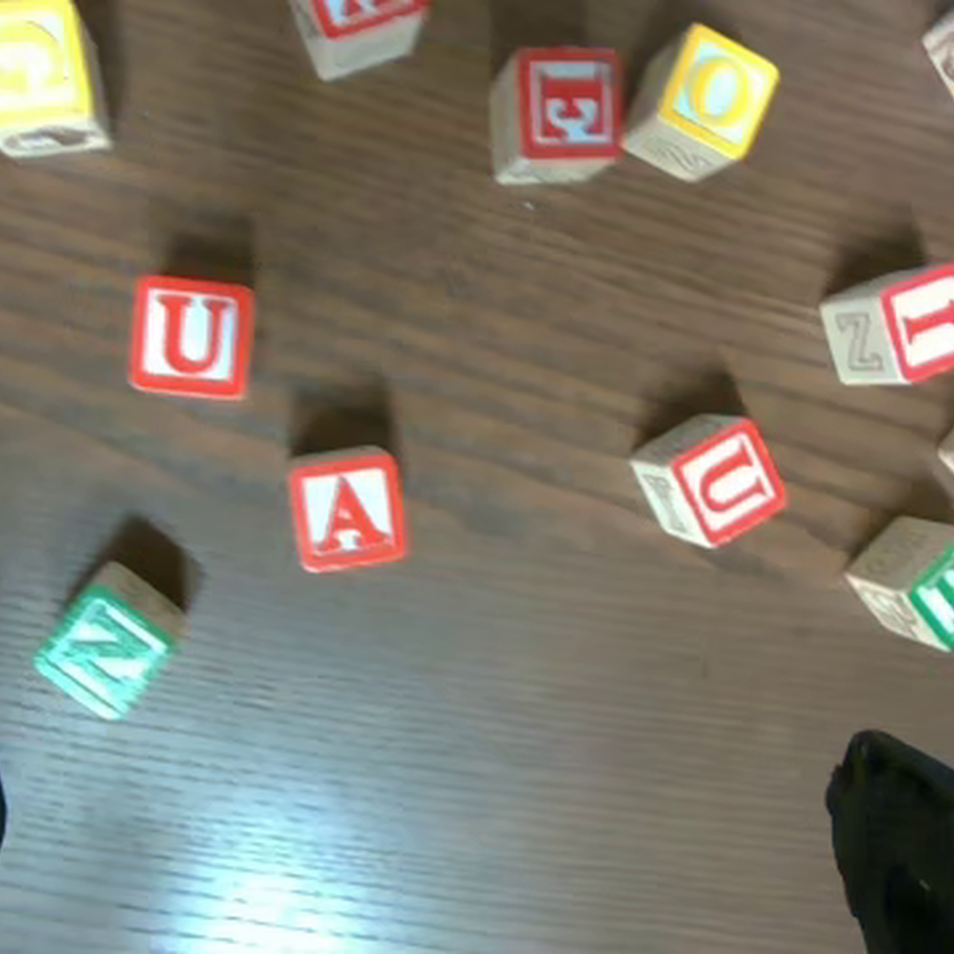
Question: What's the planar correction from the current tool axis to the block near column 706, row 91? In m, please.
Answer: Move 0.085 m right and 0.064 m up.

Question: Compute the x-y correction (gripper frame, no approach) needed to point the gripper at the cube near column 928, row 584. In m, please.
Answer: It's 0.166 m right and 0.078 m down.

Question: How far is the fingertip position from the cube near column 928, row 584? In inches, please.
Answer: It measures 9.5 in.

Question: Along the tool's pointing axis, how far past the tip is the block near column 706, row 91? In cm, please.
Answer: Around 19.8 cm forward.

